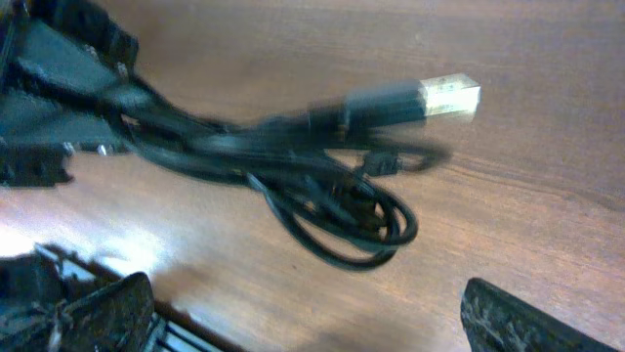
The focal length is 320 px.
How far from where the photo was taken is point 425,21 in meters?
0.532

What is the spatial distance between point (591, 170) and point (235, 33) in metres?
0.639

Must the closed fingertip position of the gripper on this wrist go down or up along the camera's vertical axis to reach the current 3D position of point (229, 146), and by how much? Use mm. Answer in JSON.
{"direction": "up", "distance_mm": 47}

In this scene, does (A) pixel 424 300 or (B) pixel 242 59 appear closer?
(A) pixel 424 300

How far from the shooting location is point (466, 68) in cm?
47.9

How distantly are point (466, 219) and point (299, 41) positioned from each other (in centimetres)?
42.8

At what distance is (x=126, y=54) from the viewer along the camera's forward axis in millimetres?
188

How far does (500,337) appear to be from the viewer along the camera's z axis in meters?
0.079

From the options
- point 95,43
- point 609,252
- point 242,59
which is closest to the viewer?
point 95,43

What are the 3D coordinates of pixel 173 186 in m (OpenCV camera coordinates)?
(-0.241, 0.019, 0.559)

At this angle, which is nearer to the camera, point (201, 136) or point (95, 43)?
point (201, 136)

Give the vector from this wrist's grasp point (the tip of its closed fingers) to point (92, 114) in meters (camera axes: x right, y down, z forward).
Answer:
(-0.095, -0.061, 0.043)

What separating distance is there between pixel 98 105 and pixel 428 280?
383 mm

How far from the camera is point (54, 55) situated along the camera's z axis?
133 millimetres

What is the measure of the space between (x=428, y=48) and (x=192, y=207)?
46.7 centimetres

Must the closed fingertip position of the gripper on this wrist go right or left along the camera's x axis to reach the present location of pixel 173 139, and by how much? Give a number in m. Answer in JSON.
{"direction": "left", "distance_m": 0.061}

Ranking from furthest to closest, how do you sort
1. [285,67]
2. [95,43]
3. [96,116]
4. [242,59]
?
[242,59], [285,67], [95,43], [96,116]

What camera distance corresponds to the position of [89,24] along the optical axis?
17.3 centimetres

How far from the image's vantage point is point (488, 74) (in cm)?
46.4

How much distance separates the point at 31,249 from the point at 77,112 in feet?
2.164

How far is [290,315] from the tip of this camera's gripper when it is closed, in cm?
36.3

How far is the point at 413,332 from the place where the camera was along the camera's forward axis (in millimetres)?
375

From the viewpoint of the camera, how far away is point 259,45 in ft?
2.054

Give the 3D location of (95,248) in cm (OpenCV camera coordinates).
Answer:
(-38.2, 13.1, 56.0)

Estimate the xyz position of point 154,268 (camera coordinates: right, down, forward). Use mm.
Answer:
(-251, 151, 510)

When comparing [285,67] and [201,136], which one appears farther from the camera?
[285,67]

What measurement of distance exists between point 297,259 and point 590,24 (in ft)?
1.748
